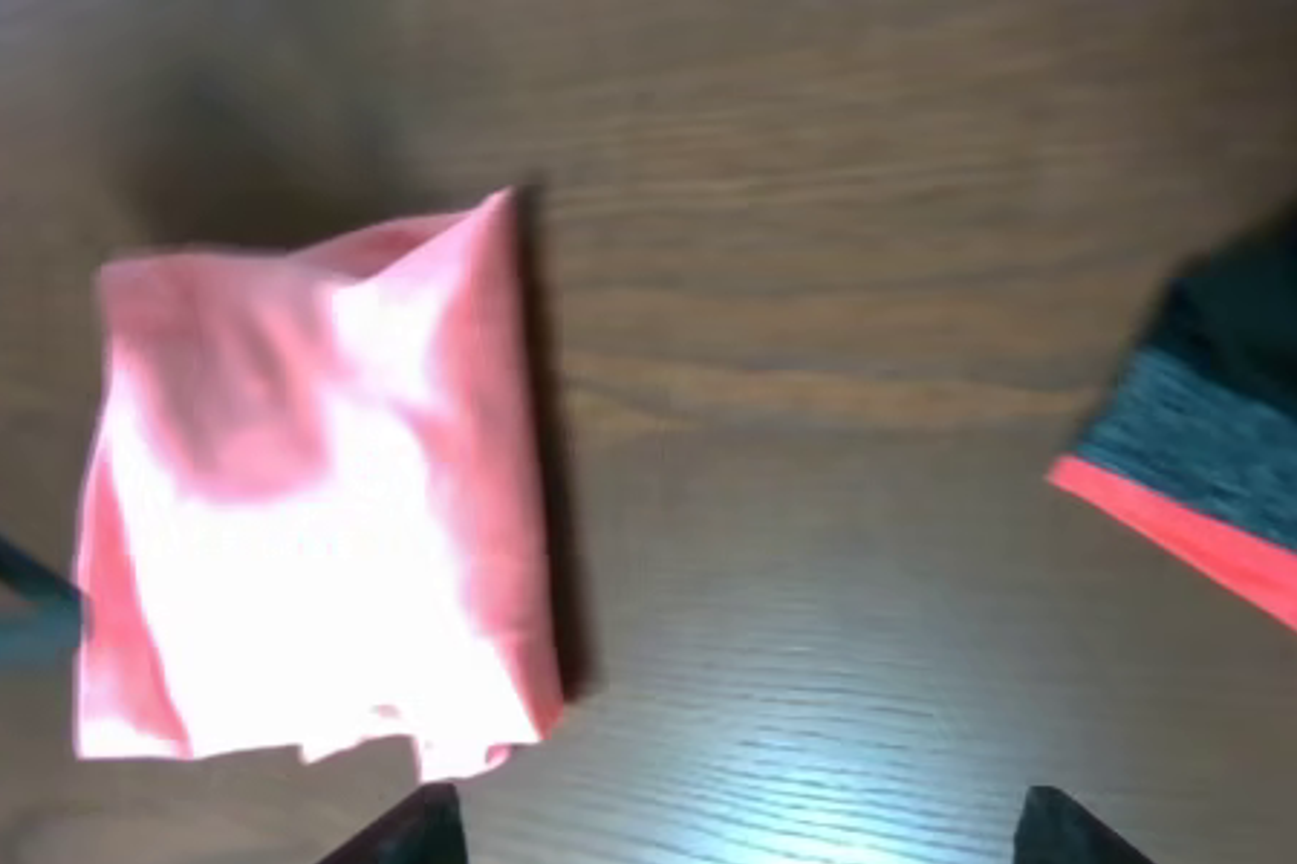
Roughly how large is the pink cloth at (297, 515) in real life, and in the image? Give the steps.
Real span: about 19.7 cm
Opposite edges: (271, 255), (322, 756)
Span in the image = sqrt((322 - 271)^2 + (756 - 255)^2) = 504 px
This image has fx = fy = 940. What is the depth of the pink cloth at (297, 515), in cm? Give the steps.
Depth = focal length * real span / span in the image = 940 * 19.7 / 504 = 36.7 cm
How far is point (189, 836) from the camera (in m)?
0.427
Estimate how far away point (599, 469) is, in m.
0.347
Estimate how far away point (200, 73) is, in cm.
41.7
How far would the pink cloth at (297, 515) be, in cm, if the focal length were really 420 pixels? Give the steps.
Depth = focal length * real span / span in the image = 420 * 19.7 / 504 = 16.4 cm
